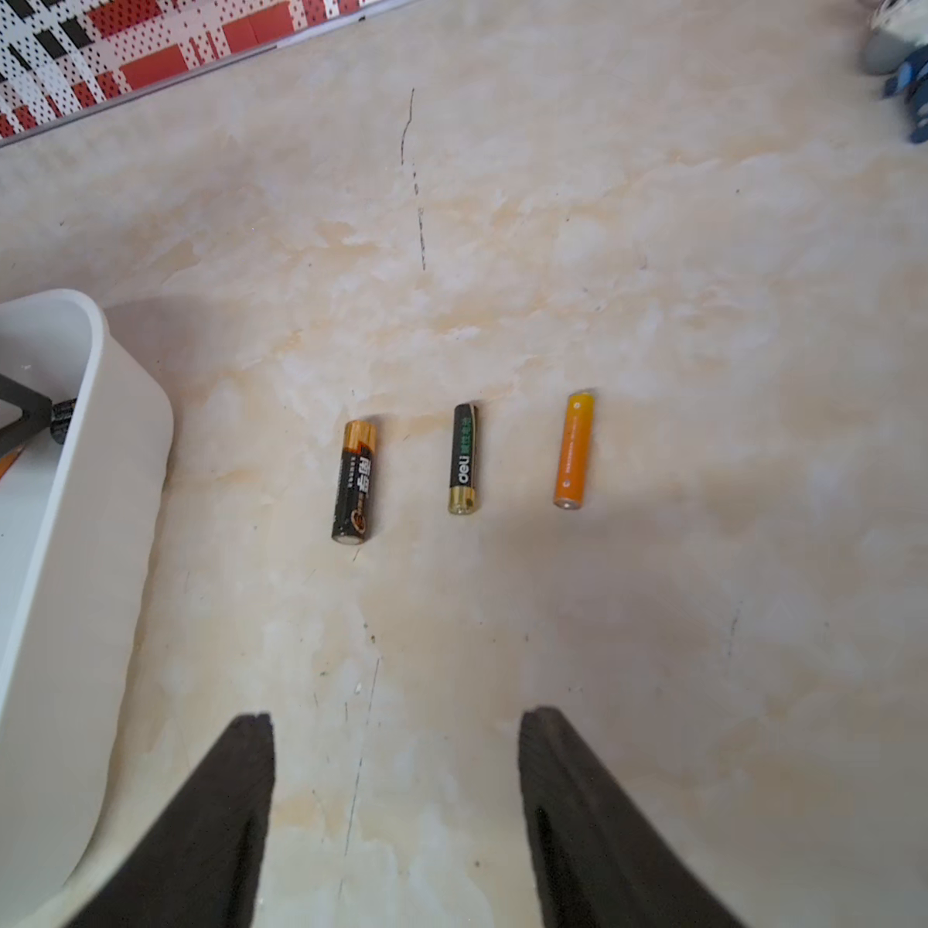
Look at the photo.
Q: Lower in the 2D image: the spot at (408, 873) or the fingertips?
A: the spot at (408, 873)
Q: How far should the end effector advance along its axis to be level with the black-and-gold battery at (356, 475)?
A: 13.1 cm
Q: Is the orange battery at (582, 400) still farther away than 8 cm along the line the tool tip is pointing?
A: yes
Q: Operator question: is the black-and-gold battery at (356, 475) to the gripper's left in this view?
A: yes
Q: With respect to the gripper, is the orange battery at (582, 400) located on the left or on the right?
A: right
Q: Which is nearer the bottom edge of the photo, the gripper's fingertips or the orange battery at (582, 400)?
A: the gripper's fingertips
